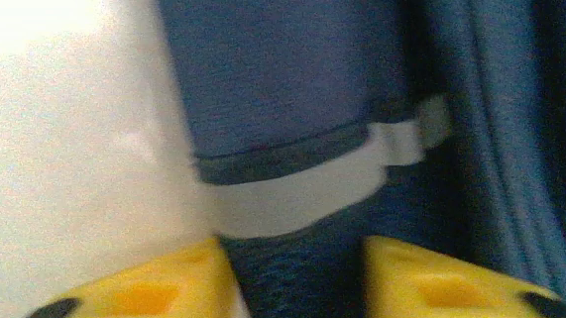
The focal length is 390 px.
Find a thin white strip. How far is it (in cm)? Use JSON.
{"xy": [275, 207], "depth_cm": 7.7}
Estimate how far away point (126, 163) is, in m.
0.082
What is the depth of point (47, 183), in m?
0.076
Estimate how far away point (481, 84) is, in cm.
9.3
